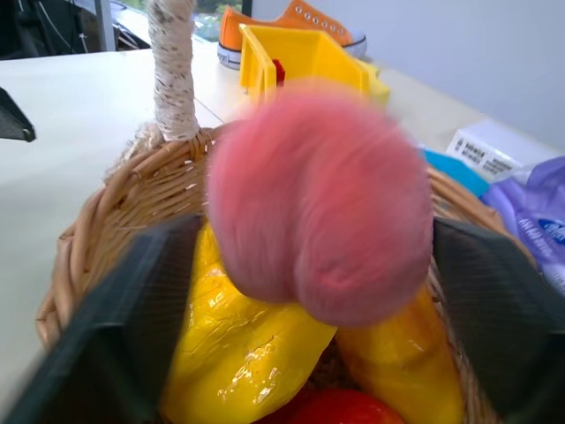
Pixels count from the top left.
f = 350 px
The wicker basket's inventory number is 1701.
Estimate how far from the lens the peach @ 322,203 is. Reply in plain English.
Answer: Estimated at 8.0 centimeters.
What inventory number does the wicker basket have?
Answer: 1701
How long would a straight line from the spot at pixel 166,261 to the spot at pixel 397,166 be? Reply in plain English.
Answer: 5.8 centimeters
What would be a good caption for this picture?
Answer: A gripper holds a rounded pink object above a wicker basket on a pale table.
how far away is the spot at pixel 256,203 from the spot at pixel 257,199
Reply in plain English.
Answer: ~0.1 centimeters
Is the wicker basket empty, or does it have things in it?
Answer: It has things in it
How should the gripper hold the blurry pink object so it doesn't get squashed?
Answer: Gently, from both sides
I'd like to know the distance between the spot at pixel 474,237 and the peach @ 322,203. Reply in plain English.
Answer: Looks like 3.5 centimeters.
